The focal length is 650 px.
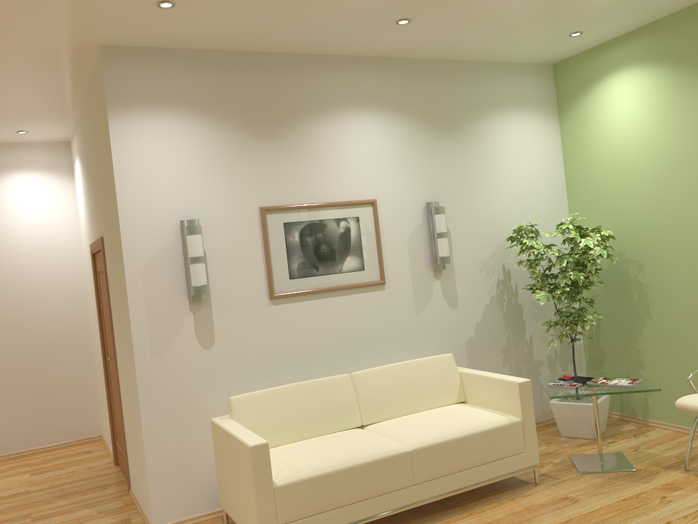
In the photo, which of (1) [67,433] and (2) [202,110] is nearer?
(2) [202,110]

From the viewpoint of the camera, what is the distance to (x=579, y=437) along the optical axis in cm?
552

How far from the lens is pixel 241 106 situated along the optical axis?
483cm

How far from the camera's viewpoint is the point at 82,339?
23.7 ft

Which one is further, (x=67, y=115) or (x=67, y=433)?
(x=67, y=433)

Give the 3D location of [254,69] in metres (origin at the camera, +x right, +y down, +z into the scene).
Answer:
(-0.71, -1.45, 4.89)

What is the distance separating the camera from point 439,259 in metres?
5.42

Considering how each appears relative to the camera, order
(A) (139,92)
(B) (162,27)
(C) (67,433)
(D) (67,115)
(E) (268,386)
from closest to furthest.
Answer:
(B) (162,27), (A) (139,92), (E) (268,386), (D) (67,115), (C) (67,433)

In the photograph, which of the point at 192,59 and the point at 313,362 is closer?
the point at 192,59

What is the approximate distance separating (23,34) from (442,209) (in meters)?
3.29

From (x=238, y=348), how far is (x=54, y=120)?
324 cm

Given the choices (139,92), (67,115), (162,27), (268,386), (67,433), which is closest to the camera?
(162,27)

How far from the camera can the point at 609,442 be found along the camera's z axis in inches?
210

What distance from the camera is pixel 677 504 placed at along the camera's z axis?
4045 mm

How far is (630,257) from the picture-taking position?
5.68 meters

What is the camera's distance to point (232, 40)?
4.61m

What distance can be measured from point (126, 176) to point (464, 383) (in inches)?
116

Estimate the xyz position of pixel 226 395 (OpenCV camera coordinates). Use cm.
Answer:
(-88, 96, 469)

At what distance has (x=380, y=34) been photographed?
4.84m

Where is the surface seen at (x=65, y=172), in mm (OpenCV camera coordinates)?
(-3161, -998, 7220)

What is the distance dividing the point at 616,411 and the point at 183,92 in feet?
15.3

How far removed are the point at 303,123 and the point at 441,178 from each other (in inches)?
52.2

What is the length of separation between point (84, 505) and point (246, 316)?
2.08 meters
